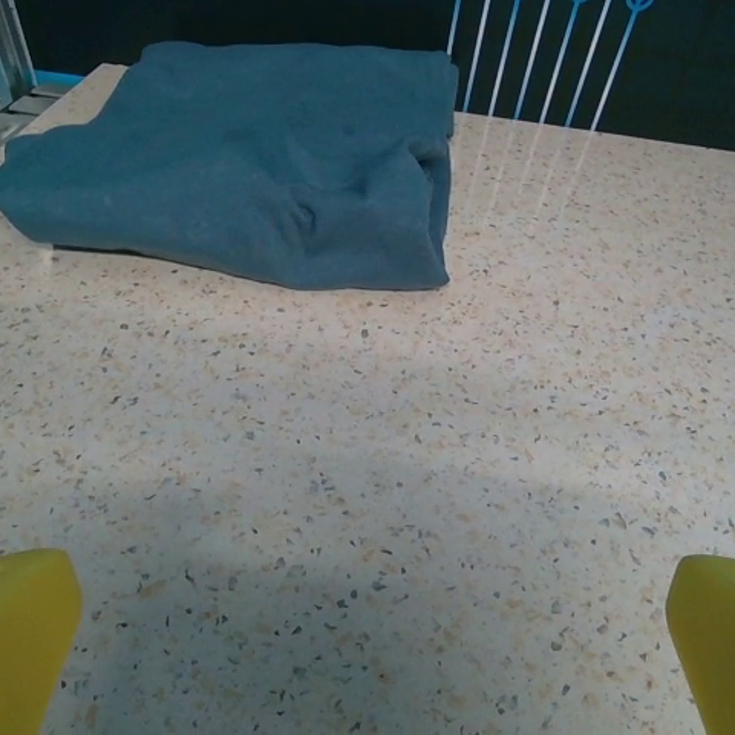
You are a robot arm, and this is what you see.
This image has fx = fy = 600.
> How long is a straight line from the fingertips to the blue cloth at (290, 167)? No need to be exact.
That's about 206 mm.
